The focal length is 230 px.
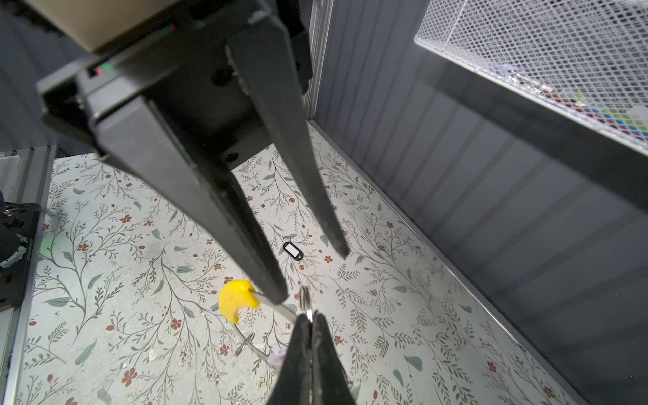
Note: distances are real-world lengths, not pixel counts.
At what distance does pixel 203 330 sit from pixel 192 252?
5.55 inches

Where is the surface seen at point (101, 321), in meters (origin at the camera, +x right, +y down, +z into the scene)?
(-0.324, 0.179, 0.349)

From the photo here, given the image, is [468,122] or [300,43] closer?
[300,43]

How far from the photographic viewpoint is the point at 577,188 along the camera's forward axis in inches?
13.52

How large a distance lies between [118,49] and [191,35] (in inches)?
1.02

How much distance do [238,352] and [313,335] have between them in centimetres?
34.6

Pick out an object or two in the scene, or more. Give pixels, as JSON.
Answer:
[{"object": "keyring", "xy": [236, 299]}, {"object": "small ring", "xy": [304, 298]}]

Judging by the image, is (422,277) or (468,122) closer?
(468,122)

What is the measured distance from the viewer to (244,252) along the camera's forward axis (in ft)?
0.256

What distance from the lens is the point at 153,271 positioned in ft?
1.345

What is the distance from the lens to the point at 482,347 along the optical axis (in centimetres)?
41.4

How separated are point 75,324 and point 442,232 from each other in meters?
0.716

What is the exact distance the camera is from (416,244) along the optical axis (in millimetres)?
548

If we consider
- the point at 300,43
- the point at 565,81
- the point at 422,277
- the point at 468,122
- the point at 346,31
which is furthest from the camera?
the point at 346,31

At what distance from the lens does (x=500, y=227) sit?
44.6 centimetres

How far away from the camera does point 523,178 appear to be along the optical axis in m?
0.394

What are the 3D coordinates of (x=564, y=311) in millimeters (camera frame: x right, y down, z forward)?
(440, 185, 394)

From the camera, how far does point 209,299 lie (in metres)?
0.395
